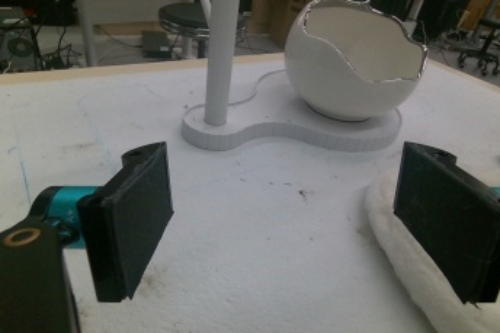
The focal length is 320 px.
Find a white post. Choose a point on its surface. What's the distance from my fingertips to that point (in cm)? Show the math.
Where the fingertips would meet: pixel (282, 179), depth ≈ 11.4 cm
White post: pixel (224, 5), depth ≈ 22.6 cm
Ahead = object depth − fingertip depth = 22.6 − 11.4 = 11.2 cm
Right of the fingertips ≈ -3.2 cm
Down from the fingertips ≈ -11.8 cm
Distance = √(ahead² + right² + down²) = √(11.2² + (-3.2)² + (-11.8)²) = 16.6 cm
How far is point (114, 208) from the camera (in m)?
0.07
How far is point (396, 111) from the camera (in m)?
0.37
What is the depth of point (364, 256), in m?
0.20
